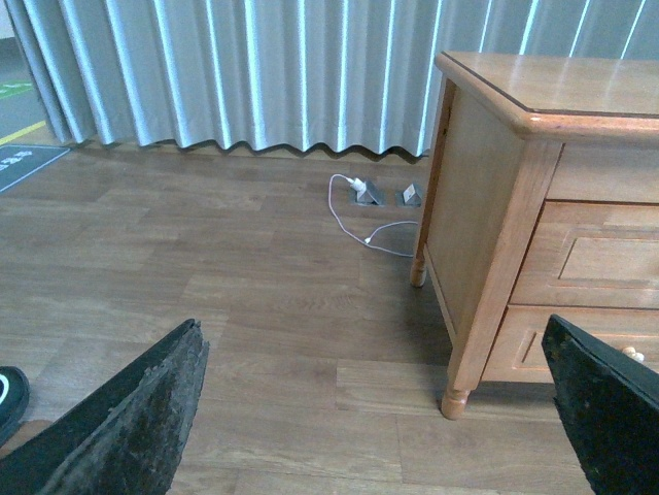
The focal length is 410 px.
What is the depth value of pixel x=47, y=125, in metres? 1.66 m
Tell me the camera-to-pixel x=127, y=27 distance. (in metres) 1.42 m
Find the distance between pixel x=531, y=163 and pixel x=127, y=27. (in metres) 1.53 m
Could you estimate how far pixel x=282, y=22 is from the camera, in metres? 1.42 m
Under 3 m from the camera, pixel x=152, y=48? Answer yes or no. yes
